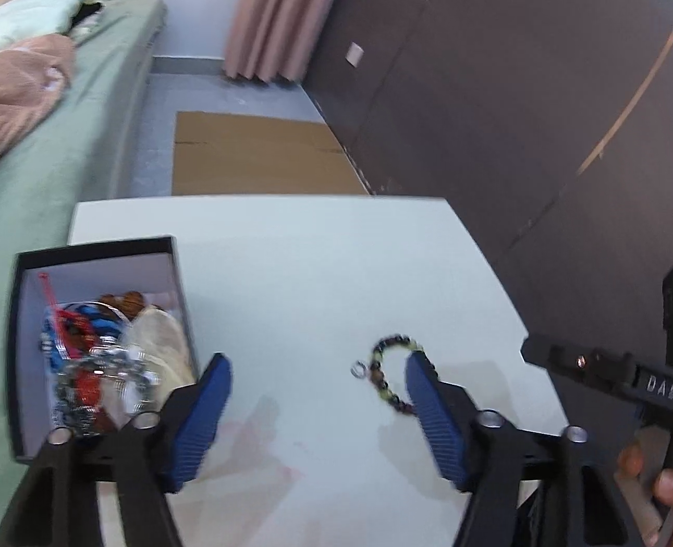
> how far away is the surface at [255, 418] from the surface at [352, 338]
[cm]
9.9 cm
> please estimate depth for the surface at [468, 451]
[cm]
6.6 cm
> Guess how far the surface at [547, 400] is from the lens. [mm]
281 mm
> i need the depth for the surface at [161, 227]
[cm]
23.5 cm
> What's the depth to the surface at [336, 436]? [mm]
195 mm
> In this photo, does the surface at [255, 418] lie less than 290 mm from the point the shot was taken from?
yep
